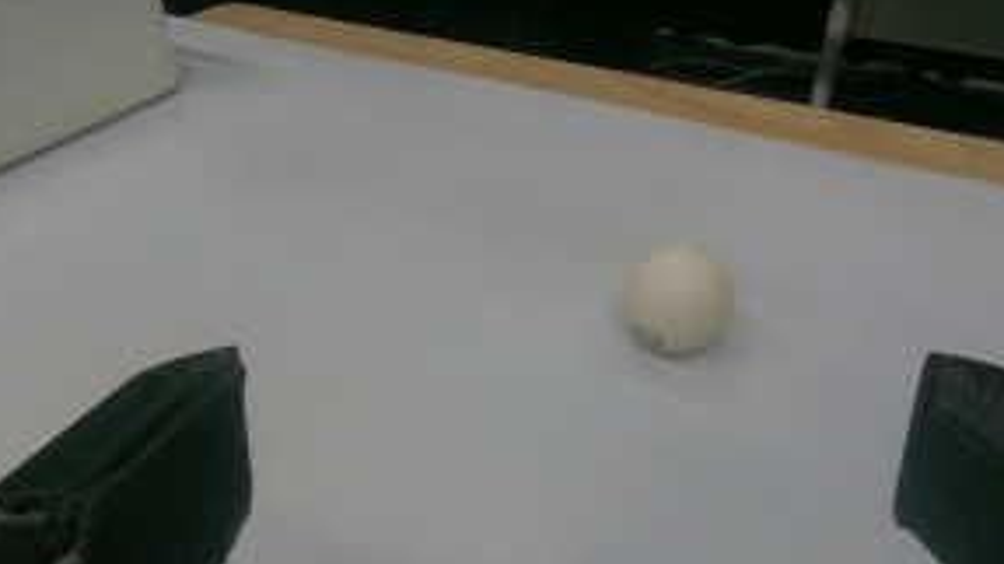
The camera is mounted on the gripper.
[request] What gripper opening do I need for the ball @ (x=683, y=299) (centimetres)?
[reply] About 3.9cm.
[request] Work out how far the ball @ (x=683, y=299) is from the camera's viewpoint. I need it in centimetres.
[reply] 27.0cm, roughly.
